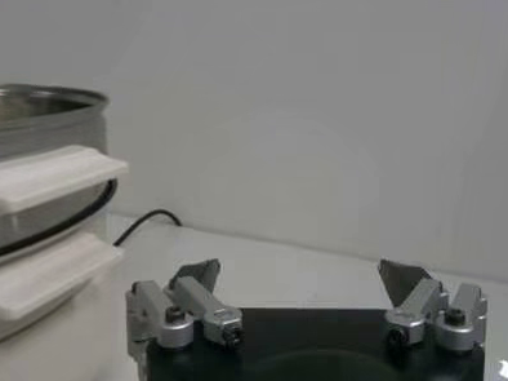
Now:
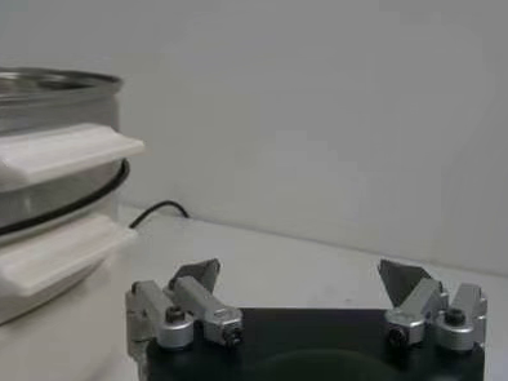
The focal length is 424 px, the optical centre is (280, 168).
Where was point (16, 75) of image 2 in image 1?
[2, 92]
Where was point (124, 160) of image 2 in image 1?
[110, 180]
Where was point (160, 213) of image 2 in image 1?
[152, 222]
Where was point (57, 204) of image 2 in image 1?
[44, 226]
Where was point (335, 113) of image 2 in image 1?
[322, 120]
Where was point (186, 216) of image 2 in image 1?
[178, 224]
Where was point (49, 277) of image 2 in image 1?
[37, 299]
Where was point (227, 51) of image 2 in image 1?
[214, 60]
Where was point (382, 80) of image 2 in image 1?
[367, 88]
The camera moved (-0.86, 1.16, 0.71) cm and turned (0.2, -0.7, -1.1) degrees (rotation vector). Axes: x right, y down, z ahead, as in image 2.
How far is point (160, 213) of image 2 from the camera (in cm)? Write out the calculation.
In image 1: (152, 222)
Lens distortion: small
Without the rotation = (152, 222) rotated by (-0.2, 0.7, 1.1) degrees = (157, 221)
Shift in y = 221 − 213 = 8 px, too small to triangulate
Depth by eye ≈ 64.7 cm
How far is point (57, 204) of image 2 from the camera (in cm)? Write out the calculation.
In image 1: (44, 226)
Lens distortion: small
Without the rotation = (44, 226) rotated by (-0.2, 0.7, 1.1) degrees = (50, 223)
Shift in y = 223 − 204 = 19 px
Pixels from centre = 223 − 168 = 55 px
Depth = (focal length × move down − pixels from centre × move ahead) / shift = (424 × 1.16 − 55 × 0.71) / 19 = (491.84 − 39.05) / 19 = 452.79 / 19 = 23.8 cm
